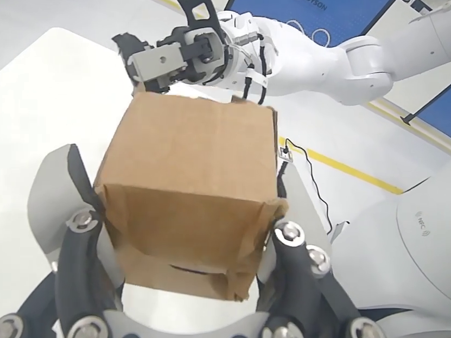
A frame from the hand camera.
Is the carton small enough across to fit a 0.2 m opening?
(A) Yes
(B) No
A
